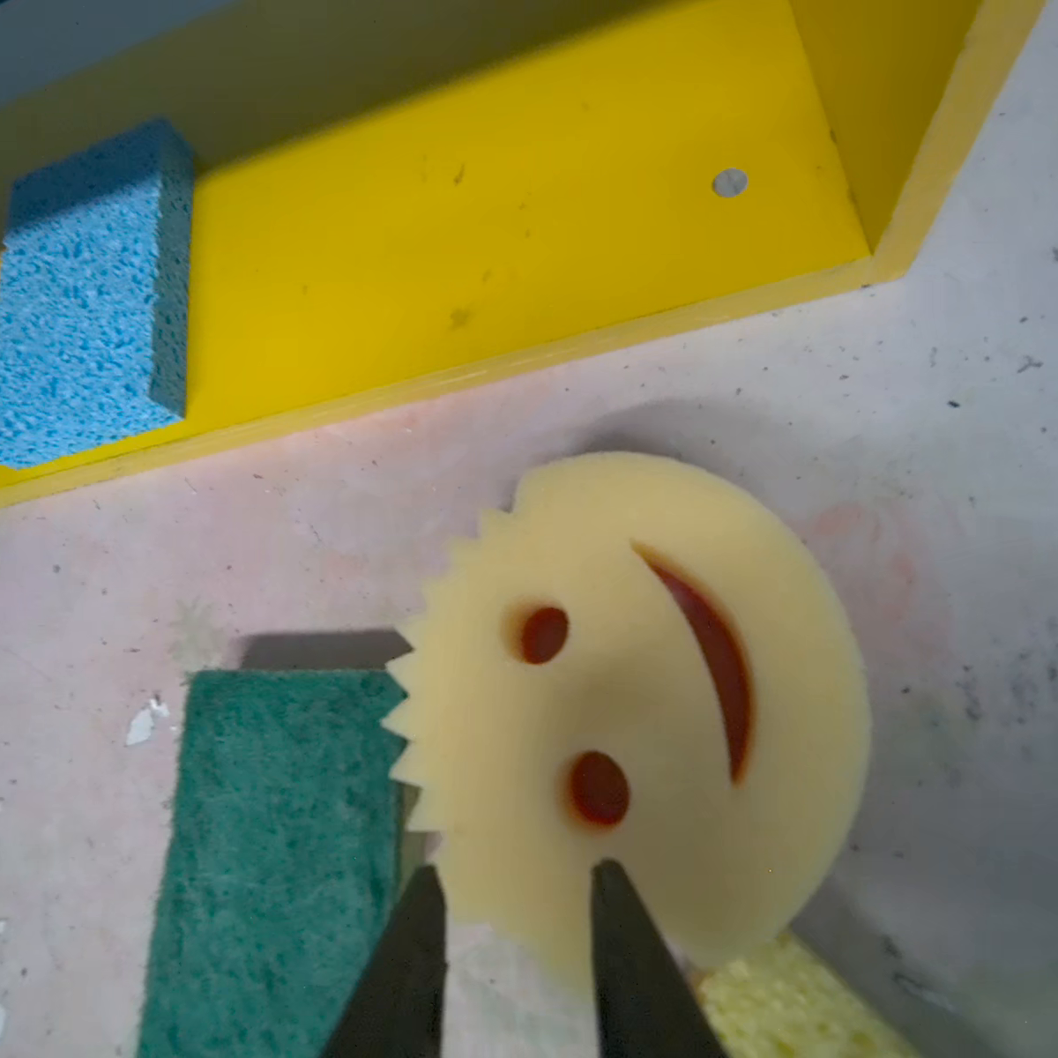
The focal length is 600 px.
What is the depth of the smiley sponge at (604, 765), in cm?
11.9
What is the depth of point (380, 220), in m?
0.211
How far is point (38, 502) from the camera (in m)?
0.238
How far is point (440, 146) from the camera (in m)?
0.212
